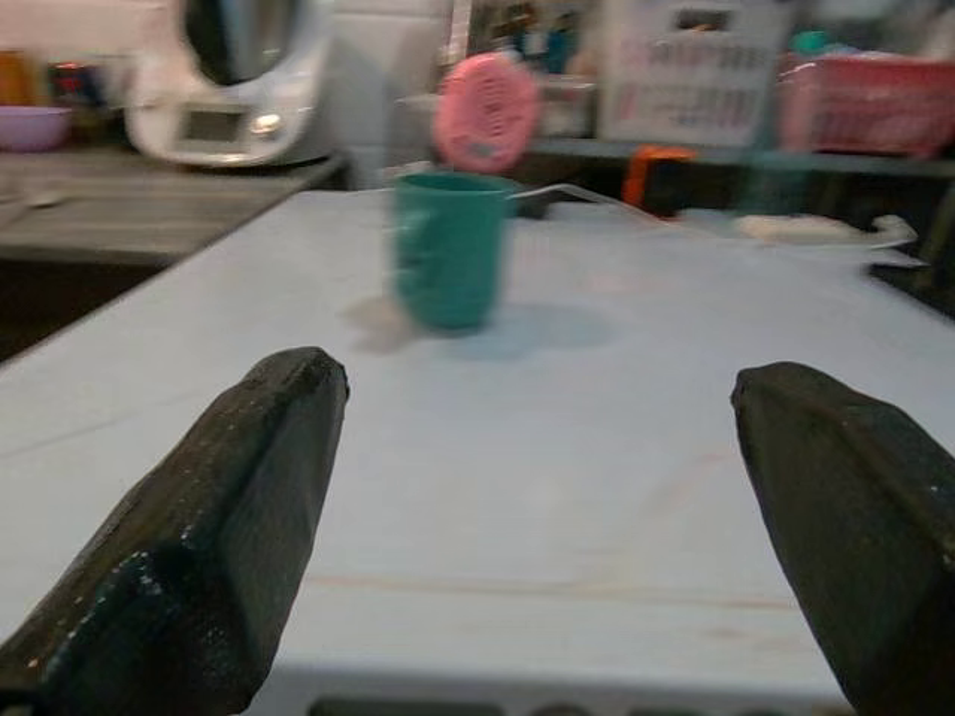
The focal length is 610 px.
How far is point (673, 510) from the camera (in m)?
0.242
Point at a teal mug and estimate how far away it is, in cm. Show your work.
Position in the image: (439, 249)
Endpoints: (394, 247), (502, 254)
Size in the image = sqrt((502 - 394)^2 + (254 - 247)^2) = 108 px
Real size: about 6.7 cm
Distance = focal length * real size / size in the image = 610 * 6.7 / 108 = 37.8 cm
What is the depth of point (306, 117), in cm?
90.2
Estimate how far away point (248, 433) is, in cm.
6.9
